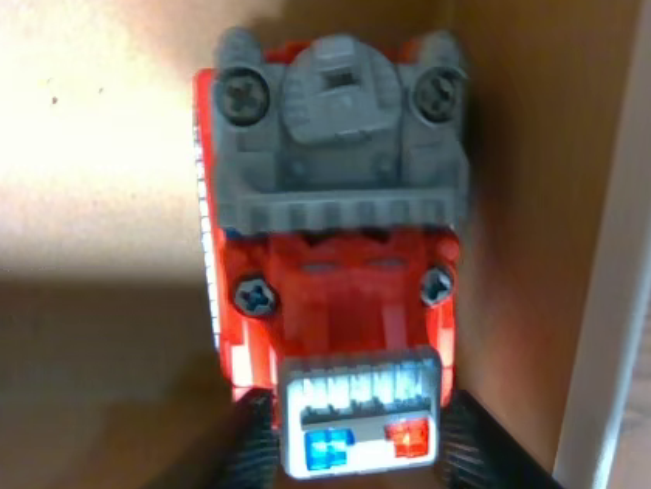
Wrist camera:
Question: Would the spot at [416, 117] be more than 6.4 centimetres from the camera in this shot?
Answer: yep

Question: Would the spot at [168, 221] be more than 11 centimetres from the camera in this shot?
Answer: yep

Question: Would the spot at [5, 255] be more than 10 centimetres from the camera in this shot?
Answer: yep

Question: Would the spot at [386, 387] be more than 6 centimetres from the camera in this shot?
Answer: yep

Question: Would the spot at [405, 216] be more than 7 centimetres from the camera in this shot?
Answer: yep

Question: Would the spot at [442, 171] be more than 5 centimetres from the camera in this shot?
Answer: yep

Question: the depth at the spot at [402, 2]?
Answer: about 15.4 centimetres

